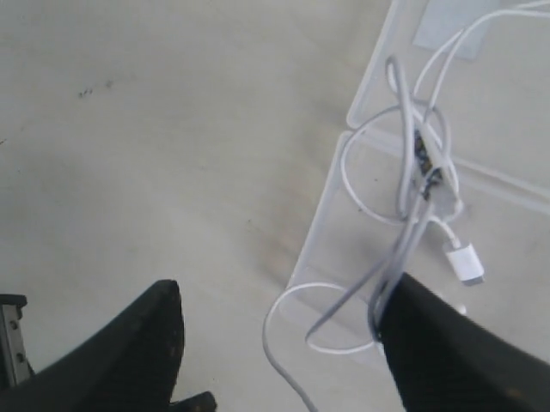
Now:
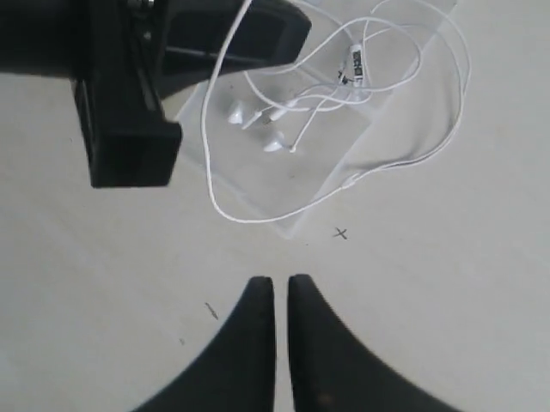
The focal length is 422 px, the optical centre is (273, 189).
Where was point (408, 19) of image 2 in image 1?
out of view
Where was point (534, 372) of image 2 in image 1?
out of view
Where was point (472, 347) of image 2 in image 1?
out of view
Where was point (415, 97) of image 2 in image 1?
out of view
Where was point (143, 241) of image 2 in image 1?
out of view
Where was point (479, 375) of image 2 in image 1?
out of view
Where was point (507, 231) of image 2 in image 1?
out of view
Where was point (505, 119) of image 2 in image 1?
out of view
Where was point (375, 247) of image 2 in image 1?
out of view
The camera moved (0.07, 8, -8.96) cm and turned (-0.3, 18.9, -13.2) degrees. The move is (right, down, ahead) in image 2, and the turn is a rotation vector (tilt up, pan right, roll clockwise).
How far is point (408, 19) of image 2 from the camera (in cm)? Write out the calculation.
Same point in image 1: out of view, so can't triangulate
Depth by eye: about 26.2 cm
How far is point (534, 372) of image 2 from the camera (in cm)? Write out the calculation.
Same point in image 1: out of view, so can't triangulate
Depth by eye: about 25.4 cm
